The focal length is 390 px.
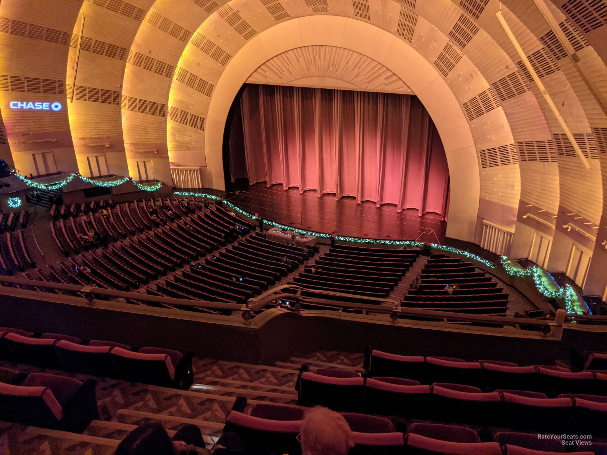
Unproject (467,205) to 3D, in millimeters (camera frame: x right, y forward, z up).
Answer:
(6032, 14250, 822)

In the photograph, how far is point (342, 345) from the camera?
442 centimetres

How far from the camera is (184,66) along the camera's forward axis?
61.6 ft

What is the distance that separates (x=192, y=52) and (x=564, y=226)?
662 inches

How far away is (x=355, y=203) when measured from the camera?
19.3 m

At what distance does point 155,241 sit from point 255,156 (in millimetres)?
10606

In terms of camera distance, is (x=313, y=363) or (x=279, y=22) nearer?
(x=313, y=363)

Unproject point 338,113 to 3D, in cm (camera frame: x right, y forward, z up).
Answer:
(171, 1883, 555)

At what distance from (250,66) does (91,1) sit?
21.5ft

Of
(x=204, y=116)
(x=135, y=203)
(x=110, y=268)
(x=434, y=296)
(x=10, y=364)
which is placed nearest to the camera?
(x=10, y=364)

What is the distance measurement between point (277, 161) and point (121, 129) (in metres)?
8.03

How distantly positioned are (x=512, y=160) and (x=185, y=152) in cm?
1527

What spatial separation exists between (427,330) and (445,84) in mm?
11625

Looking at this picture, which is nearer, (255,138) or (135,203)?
(135,203)

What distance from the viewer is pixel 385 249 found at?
13750 mm

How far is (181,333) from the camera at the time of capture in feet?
12.7

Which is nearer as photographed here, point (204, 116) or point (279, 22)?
point (279, 22)

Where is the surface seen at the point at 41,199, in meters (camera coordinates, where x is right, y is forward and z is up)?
(-11.13, 16.45, 1.17)

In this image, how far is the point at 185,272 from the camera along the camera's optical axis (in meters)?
10.5

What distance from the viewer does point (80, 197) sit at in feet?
57.6

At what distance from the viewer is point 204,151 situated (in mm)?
20250

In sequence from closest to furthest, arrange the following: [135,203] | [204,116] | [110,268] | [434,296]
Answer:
[434,296] → [110,268] → [135,203] → [204,116]

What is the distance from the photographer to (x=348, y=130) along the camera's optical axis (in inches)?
756
